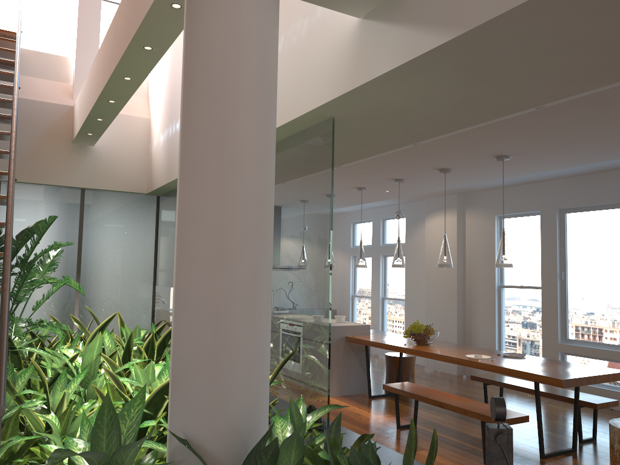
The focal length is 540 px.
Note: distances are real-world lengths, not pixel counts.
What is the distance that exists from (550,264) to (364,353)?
8.62 feet

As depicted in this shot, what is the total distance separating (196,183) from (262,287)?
0.39 m

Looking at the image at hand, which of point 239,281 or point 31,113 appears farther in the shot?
point 31,113

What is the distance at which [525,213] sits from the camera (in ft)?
23.9

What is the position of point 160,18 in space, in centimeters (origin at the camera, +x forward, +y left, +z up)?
(270, 75, 108)

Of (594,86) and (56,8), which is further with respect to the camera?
(56,8)

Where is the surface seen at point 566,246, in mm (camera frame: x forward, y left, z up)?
(6742, -3219, -175)

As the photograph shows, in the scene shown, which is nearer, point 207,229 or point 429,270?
point 207,229

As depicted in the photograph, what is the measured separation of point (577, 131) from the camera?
3.94 meters

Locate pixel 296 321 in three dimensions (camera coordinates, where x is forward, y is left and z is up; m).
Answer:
(3.03, 0.08, -0.50)

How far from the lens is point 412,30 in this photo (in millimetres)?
2060

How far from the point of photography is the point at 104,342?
438 centimetres

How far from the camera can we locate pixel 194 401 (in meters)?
1.64

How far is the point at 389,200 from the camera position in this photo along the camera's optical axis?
907cm

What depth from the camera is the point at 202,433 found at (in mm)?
1624

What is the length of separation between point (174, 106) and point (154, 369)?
268 centimetres

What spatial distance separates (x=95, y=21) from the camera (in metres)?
5.66

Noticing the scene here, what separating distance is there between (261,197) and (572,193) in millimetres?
5961

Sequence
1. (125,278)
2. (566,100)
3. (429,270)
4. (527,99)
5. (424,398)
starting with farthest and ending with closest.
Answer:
1. (429,270)
2. (125,278)
3. (424,398)
4. (566,100)
5. (527,99)

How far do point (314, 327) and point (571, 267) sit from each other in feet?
16.4

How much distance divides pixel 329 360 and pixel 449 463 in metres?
2.09

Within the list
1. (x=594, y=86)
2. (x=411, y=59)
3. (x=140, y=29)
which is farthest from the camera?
(x=140, y=29)

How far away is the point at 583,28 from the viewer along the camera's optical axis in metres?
1.78
